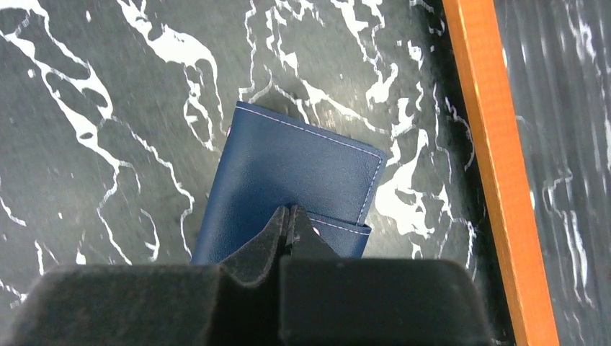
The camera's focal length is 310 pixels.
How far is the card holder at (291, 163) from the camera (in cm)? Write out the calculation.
Real size ≈ 7.8 cm
Opposite edges: (213, 181), (363, 222)
Apparent size = √((363 - 213)² + (222 - 181)²) = 156 px
Depth = focal length · real size / apparent size = 310 · 7.8 / 156 = 15.5 cm
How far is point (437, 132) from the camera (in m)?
0.17
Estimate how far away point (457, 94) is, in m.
0.17
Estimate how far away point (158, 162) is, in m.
0.16
